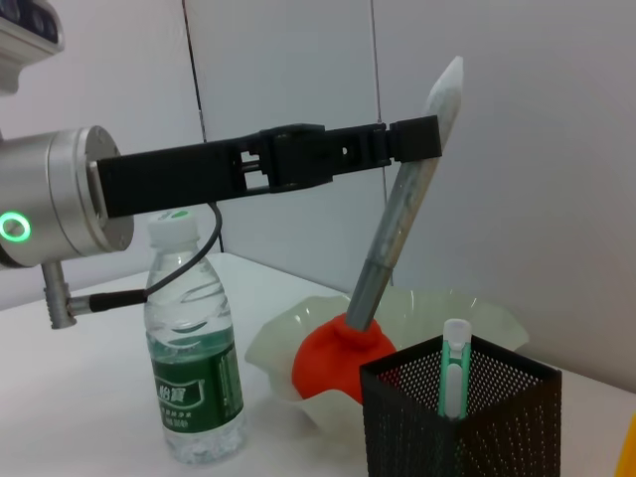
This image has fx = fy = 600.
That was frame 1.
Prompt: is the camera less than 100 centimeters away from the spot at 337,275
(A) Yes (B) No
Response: (A)

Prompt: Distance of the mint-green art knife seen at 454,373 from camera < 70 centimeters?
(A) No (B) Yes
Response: (B)

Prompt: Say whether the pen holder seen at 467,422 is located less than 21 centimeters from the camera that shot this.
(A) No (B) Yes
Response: (A)

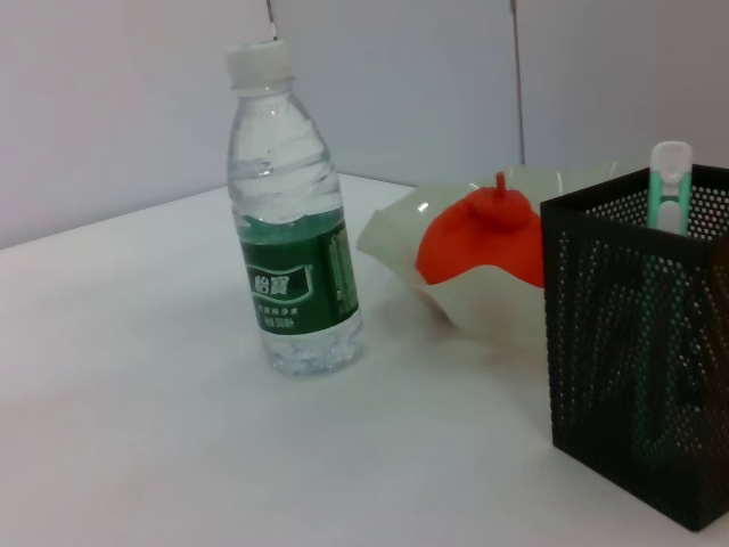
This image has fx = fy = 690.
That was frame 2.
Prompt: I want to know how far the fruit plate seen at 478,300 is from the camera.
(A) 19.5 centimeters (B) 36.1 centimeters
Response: (B)

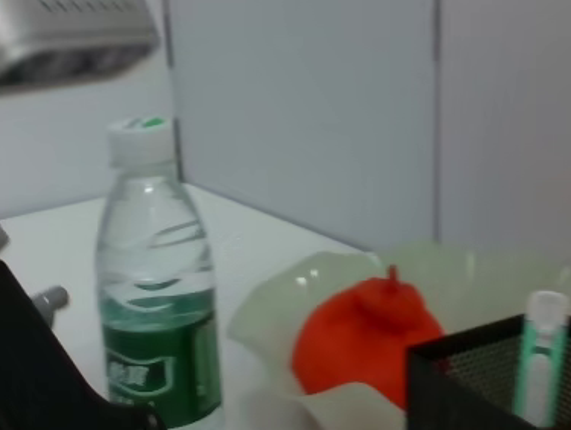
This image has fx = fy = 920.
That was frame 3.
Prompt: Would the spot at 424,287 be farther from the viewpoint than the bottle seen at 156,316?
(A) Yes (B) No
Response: (A)

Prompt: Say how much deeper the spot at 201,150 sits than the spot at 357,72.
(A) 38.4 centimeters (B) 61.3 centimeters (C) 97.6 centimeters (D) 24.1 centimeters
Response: (D)

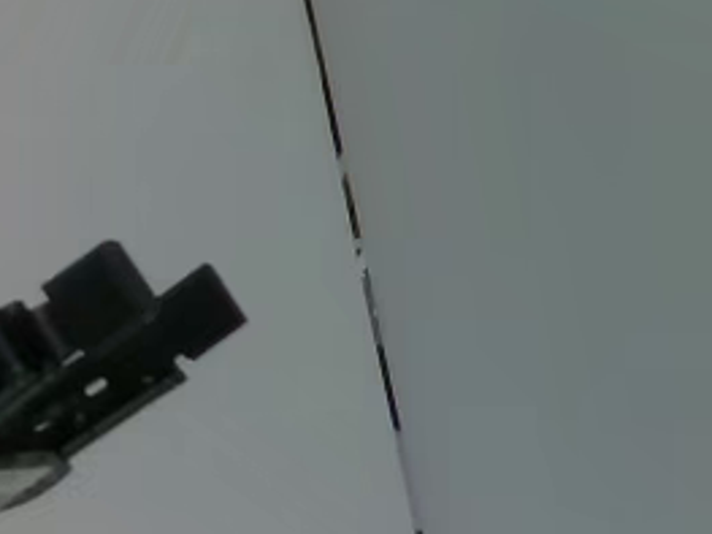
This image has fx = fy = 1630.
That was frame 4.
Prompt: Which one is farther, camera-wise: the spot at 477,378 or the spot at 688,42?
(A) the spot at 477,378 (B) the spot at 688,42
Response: (A)

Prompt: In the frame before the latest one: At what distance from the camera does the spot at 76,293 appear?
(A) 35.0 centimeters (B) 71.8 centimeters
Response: (B)

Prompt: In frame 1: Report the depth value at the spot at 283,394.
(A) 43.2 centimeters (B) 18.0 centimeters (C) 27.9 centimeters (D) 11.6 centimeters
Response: (A)

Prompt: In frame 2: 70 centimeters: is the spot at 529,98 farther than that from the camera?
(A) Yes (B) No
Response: (B)

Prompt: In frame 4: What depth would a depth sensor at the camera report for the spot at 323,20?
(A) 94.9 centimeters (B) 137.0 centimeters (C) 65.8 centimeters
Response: (A)

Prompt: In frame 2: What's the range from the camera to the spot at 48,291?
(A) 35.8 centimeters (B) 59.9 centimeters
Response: (B)

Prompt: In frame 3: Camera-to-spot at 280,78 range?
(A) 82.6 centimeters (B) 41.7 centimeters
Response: (A)

